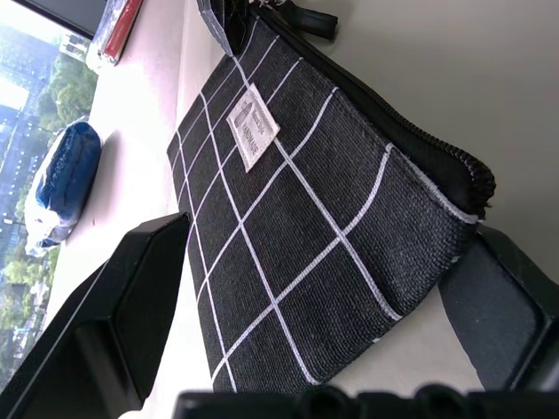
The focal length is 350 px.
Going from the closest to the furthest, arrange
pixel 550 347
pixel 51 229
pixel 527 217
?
pixel 550 347
pixel 527 217
pixel 51 229

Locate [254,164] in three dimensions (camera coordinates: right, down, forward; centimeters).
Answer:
(-1.2, -2.1, 16.9)

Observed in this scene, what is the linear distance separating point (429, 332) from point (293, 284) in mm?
48

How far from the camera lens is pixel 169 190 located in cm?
28.3

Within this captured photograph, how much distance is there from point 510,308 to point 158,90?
38.8 centimetres

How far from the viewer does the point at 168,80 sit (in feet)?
1.190

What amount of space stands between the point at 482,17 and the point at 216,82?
6.39 inches

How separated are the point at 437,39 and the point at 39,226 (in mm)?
539

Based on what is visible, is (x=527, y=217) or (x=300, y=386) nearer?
(x=527, y=217)

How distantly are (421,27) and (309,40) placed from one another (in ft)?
0.210

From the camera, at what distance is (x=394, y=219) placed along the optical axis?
95 mm

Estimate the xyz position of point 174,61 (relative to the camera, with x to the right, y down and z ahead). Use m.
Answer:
(-0.109, -0.153, 0.362)

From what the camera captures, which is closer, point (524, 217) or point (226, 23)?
point (524, 217)

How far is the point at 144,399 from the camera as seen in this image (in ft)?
0.234

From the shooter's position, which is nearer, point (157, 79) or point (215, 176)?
point (215, 176)

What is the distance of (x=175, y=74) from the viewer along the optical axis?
349 mm

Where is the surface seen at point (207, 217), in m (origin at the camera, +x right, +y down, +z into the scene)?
(-0.040, 0.005, 0.193)

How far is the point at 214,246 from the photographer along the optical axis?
0.180m

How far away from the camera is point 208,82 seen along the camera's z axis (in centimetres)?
24.6

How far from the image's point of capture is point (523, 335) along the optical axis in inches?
2.54

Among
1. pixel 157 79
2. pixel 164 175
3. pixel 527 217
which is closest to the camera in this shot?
pixel 527 217

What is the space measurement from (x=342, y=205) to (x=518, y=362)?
2.47 inches

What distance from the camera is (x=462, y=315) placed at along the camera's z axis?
8.0 centimetres
